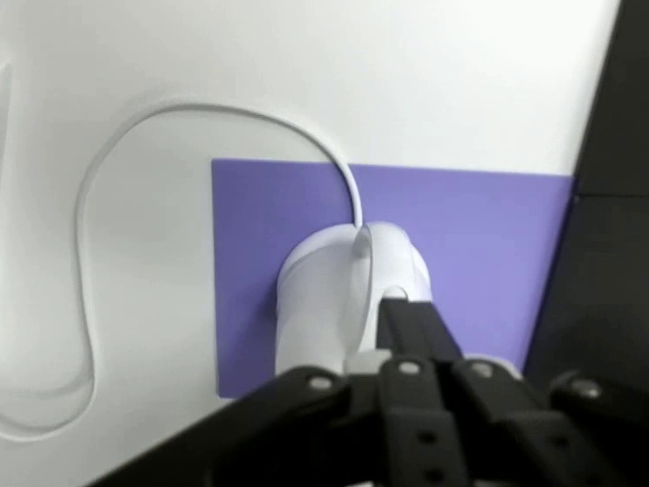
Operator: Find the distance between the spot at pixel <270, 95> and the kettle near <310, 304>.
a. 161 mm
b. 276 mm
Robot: a. 161 mm
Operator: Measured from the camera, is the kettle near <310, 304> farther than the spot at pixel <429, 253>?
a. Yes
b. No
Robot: b. No
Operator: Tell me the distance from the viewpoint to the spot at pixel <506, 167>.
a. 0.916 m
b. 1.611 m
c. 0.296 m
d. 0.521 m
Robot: d. 0.521 m
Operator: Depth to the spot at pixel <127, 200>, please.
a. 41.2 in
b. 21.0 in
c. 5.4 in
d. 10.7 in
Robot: b. 21.0 in
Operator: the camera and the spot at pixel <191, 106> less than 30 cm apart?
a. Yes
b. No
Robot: b. No
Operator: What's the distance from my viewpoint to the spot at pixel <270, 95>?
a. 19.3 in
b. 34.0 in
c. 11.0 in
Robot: a. 19.3 in
